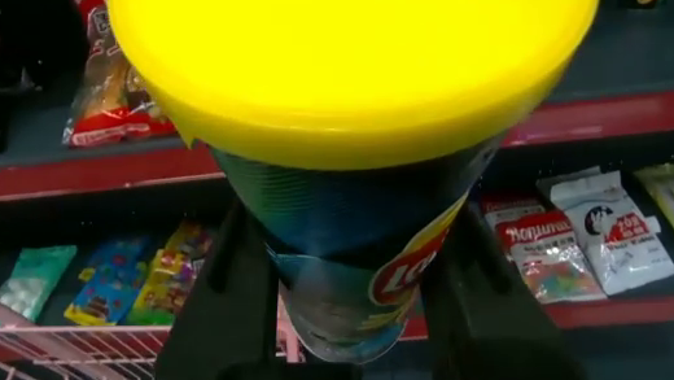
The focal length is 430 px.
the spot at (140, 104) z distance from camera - 49.3 centimetres.
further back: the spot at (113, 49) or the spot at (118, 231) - The spot at (118, 231).
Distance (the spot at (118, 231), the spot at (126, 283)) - 15.5 centimetres.
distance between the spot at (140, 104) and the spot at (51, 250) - 65.7 centimetres.
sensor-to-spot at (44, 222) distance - 97.8 centimetres.
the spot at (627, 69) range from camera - 47.1 centimetres.
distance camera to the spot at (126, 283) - 86.7 centimetres.
